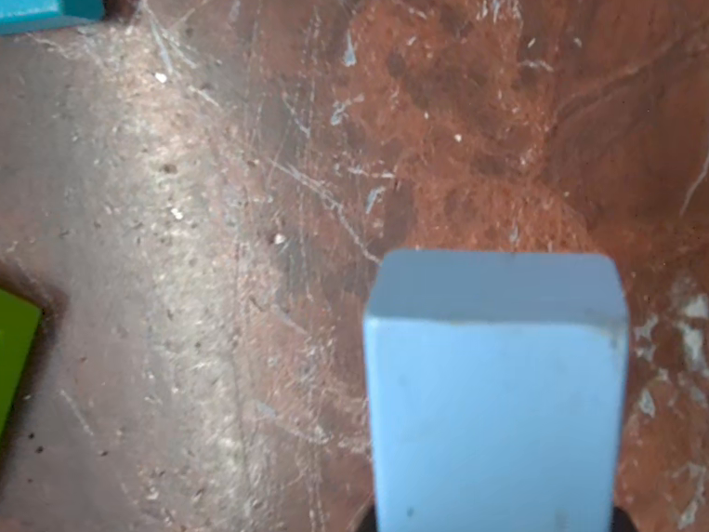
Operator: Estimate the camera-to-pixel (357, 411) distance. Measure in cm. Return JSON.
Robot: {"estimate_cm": 16.7}
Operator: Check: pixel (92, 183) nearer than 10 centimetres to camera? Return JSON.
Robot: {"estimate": false}
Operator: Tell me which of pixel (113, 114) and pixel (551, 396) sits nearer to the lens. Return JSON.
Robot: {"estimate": "pixel (551, 396)"}
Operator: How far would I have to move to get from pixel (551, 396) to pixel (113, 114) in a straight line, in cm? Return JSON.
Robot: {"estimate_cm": 13.2}
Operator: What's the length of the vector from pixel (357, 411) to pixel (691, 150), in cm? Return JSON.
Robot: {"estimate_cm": 10.1}
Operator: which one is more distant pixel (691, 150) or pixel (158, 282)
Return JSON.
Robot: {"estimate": "pixel (158, 282)"}
